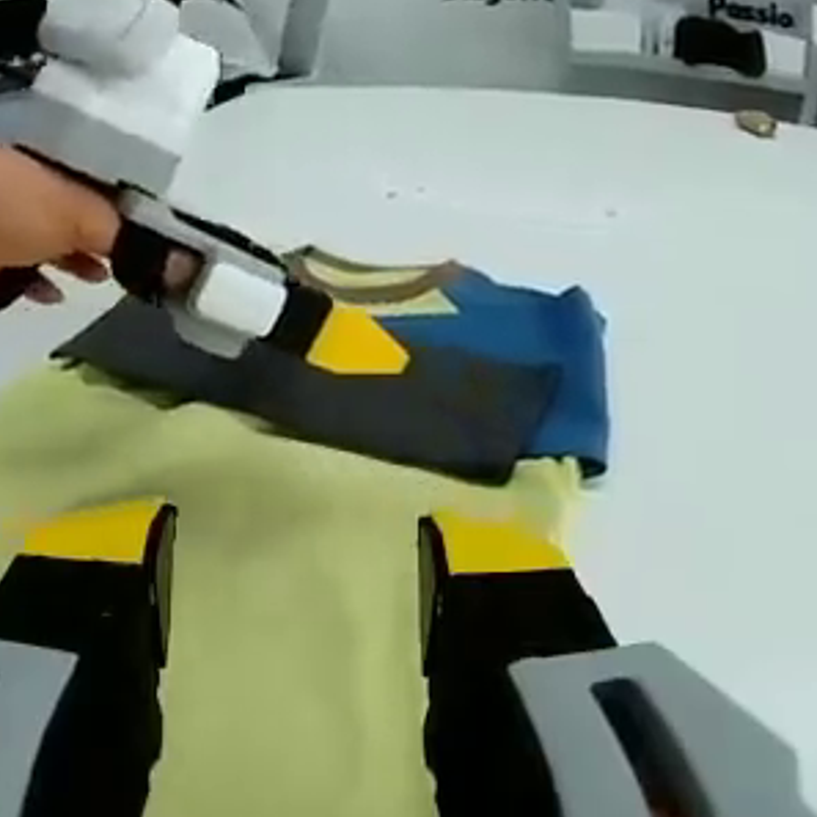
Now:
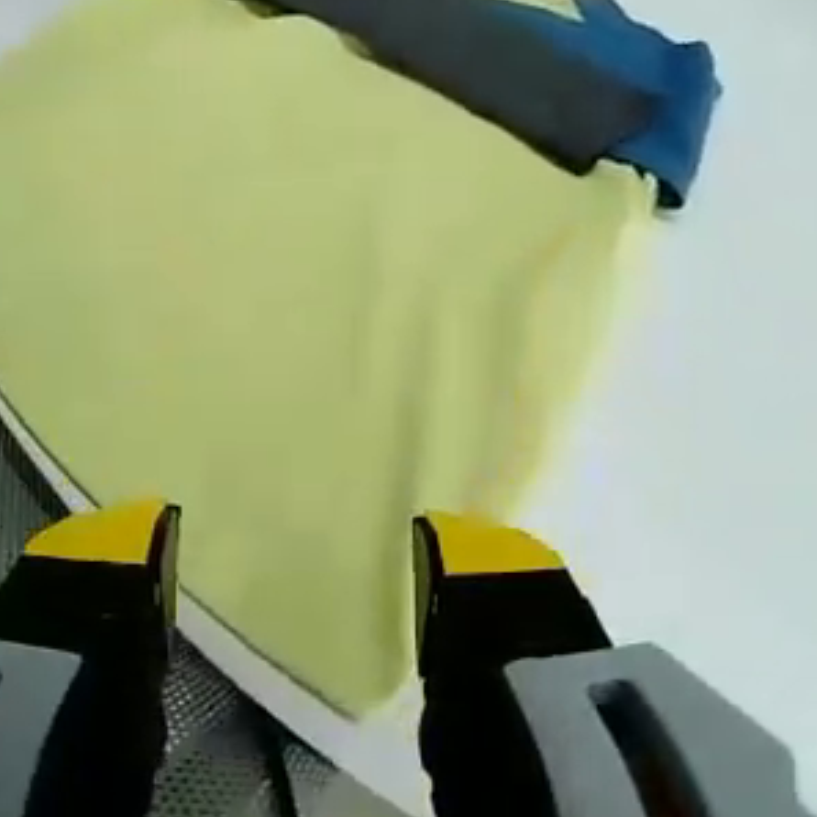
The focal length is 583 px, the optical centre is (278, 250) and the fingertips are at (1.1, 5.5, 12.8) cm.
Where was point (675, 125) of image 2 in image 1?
[578, 391]
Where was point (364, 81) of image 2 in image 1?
[277, 459]
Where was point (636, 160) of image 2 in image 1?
[553, 450]
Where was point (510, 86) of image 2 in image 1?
[413, 420]
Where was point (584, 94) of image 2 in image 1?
[483, 397]
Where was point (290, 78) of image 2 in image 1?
[207, 476]
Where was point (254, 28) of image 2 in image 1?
[157, 424]
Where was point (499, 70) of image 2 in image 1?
[398, 405]
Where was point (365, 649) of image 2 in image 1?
out of view
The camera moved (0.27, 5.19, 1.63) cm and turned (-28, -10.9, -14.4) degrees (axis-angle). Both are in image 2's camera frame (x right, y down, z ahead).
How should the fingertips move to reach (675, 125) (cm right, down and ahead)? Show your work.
Same point in image 1: (578, 391)
Lens distortion: too large to triangulate
Depth by eye ≈ 24.2 cm
Right of the camera ≈ 20.2 cm
Down from the camera ≈ -6.4 cm
From the fingertips = (right, down, depth) − fingertips = (20.2, -6.4, 24.2) − (1.1, 5.5, 12.8) = (19.1, -11.9, 11.4) cm
Between the fingers? no
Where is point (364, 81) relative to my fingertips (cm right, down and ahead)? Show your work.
Same point in image 1: (277, 459)
Lens distortion: too large to triangulate
Depth by eye ≈ 28.3 cm
Right of the camera ≈ 4.3 cm
Down from the camera ≈ -8.6 cm
From the fingertips = (right, down, depth) − fingertips = (4.3, -8.6, 28.3) − (1.1, 5.5, 12.8) = (3.2, -14.1, 15.5) cm
Between the fingers? no
